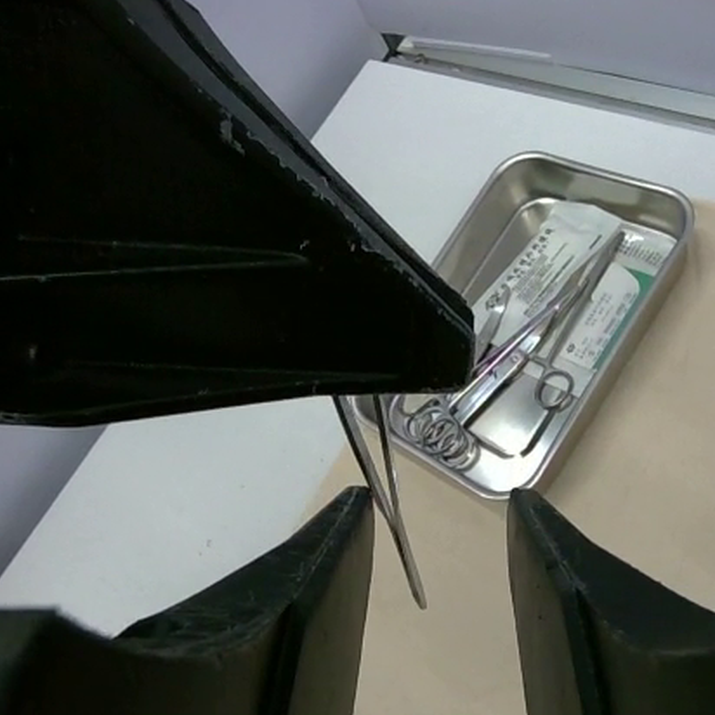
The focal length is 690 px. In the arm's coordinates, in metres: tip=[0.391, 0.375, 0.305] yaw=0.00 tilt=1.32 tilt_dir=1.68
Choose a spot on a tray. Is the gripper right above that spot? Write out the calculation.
Tray: pixel (523, 190)
Where the gripper would land: (636, 632)
Error right in the image ≈ -0.046 m
Error up in the image ≈ 0.332 m
Image right, in the arm's axes = (cos(yaw), sin(yaw)) = (cos(0.00), sin(0.00)) = (1.000, 0.000)
Image up, in the arm's axes = (-sin(yaw), cos(yaw)) = (0.000, 1.000)
Move = error right × image right + error up × image up = -0.046 × (1.000, 0.000) + 0.332 × (0.000, 1.000) = (-0.046, 0.332) m
New position = tip + move = (0.391, 0.375) + (-0.046, 0.332) = (0.345, 0.707) m
Distance to move = √((-0.046)² + 0.332²) = 0.335 m
Lined up (within 0.02 m)? 0.335 ≥ 0.02, so no
